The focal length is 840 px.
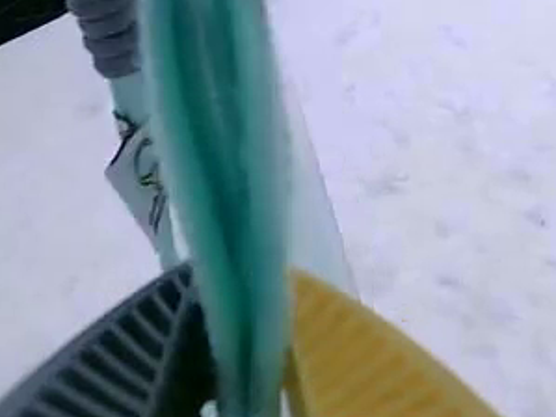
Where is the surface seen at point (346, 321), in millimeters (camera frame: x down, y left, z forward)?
(16, -10, 124)

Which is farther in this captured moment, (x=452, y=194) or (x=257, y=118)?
(x=452, y=194)

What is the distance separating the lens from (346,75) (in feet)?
1.346

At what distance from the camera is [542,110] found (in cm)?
36.6

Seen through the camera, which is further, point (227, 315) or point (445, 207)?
point (445, 207)

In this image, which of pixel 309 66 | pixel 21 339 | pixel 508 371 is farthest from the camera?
pixel 309 66

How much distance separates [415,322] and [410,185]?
68 millimetres

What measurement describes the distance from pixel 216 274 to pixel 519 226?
0.750 feet

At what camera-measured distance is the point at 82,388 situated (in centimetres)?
10.5

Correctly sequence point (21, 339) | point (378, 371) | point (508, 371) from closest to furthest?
point (378, 371) < point (508, 371) < point (21, 339)

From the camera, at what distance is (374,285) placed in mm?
320

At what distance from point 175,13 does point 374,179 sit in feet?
0.815

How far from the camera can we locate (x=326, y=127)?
38.6 centimetres

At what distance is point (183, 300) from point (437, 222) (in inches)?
8.74

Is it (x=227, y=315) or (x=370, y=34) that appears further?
(x=370, y=34)

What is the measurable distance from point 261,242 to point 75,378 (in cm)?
3.1

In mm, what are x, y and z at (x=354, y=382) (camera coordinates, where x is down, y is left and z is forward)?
(22, -10, 110)

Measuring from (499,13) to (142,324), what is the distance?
1.143 feet

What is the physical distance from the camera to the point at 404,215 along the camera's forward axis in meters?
0.341

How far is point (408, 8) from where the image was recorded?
440 mm

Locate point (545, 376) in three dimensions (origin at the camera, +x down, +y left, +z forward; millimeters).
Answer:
(54, -87, 282)

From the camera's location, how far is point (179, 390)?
0.370 ft

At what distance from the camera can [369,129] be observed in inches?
14.95
